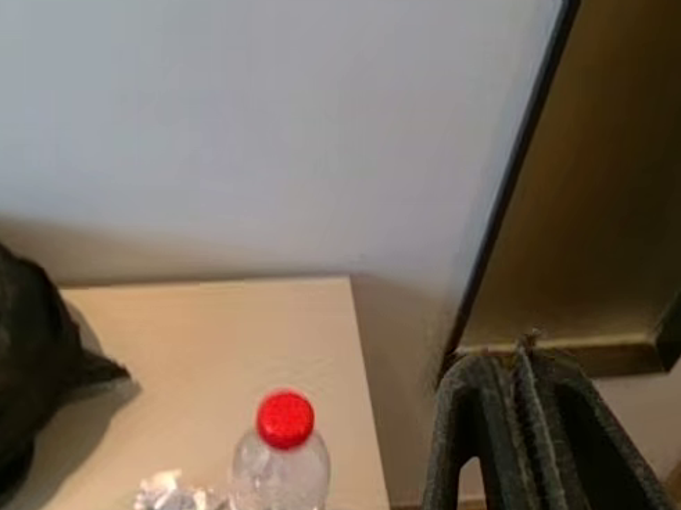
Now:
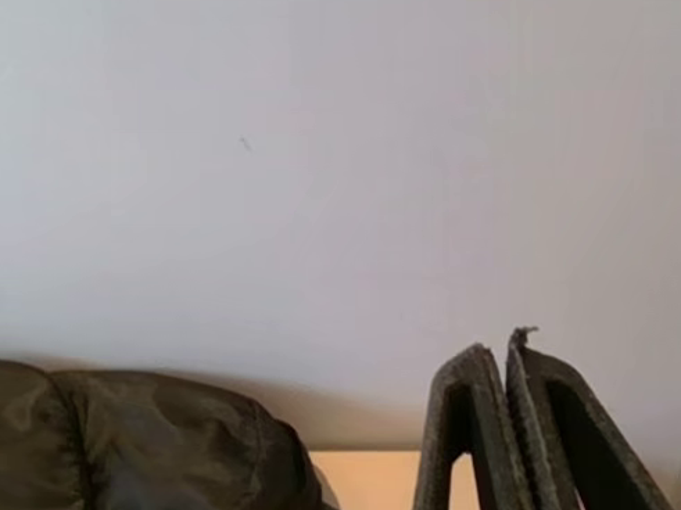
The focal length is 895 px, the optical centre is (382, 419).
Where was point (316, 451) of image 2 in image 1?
[69, 288]
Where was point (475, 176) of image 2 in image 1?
out of view
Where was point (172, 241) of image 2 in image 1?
out of view
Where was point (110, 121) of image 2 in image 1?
out of view
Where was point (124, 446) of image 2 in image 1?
out of view
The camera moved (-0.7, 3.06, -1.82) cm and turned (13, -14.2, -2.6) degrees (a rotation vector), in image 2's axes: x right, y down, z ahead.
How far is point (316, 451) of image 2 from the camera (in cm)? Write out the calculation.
Same point in image 1: (69, 288)
Lens distortion: small
Corrected for the turn = (69, 288) rotated by (-13, 14.2, 2.6) degrees = (306, 486)
Disparity in y = 486 - 451 = 35 px
Pixels from centre = 486 - 419 = 67 px
Depth = (focal length * move down - pixels from centre * move ahead) / disparity = (895 * 3.06 - 67 * (-1.82)) / 35 = (2738.7 - (-121.94)) / 35 = 2860.64 / 35 = 81.7 cm
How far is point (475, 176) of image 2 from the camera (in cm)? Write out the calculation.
Same point in image 1: out of view, so can't triangulate
Estimated depth ~ 60.0 cm
